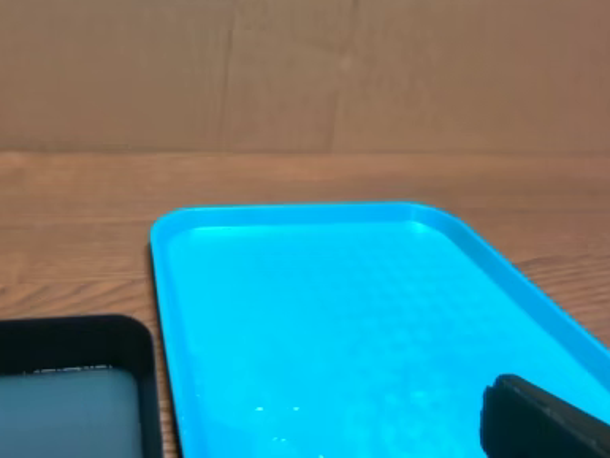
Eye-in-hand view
If I'm looking through this camera, how far away is the spot at 346,384 in inches?
=> 13.1 in.
So how far away from us is the spot at 376,89 in this picture in inches?
=> 26.0 in.
Depth reading at the spot at 352,401 in inches?
=> 12.7 in.
